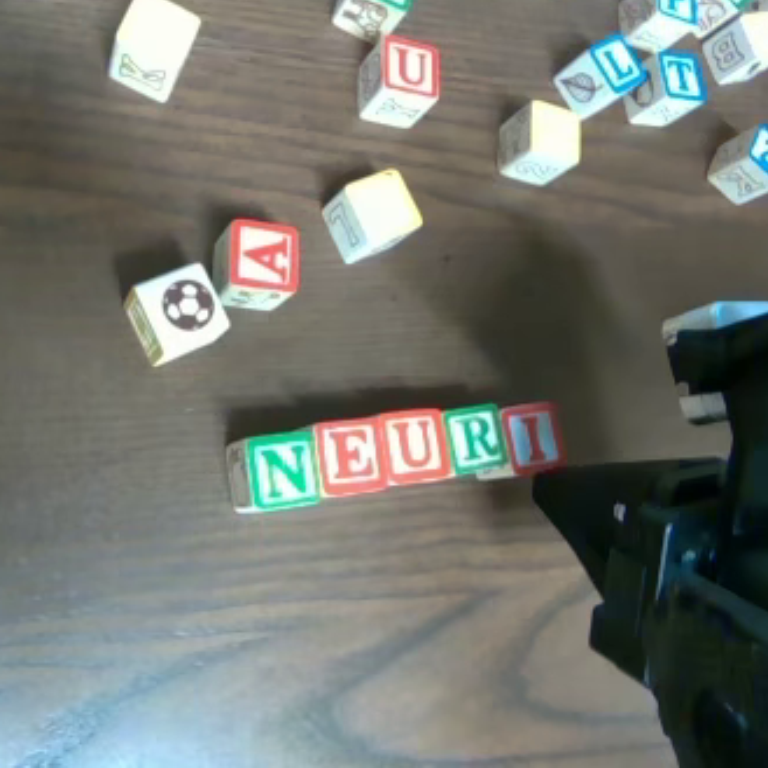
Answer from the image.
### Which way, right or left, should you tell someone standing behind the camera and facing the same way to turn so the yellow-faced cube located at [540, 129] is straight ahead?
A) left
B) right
B

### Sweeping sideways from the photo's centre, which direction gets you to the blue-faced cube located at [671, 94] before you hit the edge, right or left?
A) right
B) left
A

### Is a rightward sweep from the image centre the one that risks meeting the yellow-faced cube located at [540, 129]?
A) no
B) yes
B

